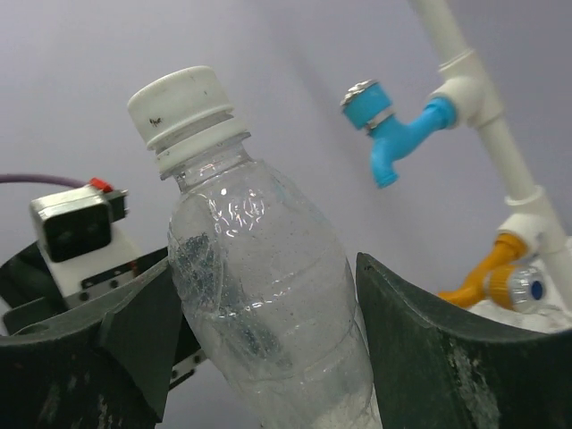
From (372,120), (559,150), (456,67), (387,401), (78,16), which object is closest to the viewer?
(387,401)

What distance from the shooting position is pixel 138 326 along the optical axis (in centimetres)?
9.7

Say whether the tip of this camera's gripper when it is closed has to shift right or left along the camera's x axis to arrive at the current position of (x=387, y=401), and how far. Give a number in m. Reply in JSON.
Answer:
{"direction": "right", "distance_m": 0.036}

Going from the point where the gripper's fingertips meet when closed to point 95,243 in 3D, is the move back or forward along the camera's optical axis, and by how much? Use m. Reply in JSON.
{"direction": "forward", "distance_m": 0.094}

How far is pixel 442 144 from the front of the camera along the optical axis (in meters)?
0.68

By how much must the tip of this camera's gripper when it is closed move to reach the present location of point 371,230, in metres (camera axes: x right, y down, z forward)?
(0.165, 0.006, 0.529)

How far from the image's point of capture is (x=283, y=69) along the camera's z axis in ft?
1.98

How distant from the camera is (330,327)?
0.375 feet

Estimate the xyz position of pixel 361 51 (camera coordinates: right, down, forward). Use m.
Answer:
(0.131, -0.298, 0.627)

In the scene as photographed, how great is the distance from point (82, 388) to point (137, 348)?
2.4cm

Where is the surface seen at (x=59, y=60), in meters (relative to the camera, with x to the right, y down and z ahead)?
(-0.356, -0.243, 0.537)

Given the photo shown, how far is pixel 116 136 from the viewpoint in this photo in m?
0.57

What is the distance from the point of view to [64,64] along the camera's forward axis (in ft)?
1.77

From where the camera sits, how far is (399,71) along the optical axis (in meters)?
0.65

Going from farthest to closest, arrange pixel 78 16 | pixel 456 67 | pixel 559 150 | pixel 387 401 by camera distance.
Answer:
pixel 559 150 → pixel 78 16 → pixel 456 67 → pixel 387 401

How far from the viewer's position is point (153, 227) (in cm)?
59.9

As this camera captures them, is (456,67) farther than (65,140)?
No

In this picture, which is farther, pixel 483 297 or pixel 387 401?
pixel 483 297

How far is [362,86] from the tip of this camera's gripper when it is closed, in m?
0.19

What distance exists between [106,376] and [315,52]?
2.062ft

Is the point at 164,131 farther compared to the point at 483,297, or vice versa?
the point at 483,297

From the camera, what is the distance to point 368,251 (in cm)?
68.4

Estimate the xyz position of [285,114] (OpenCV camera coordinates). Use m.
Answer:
(-0.006, -0.179, 0.615)

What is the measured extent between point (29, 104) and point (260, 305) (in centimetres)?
61.7

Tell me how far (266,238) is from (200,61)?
55.5cm

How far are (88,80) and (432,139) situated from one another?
0.61 m

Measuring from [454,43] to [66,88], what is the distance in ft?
1.81
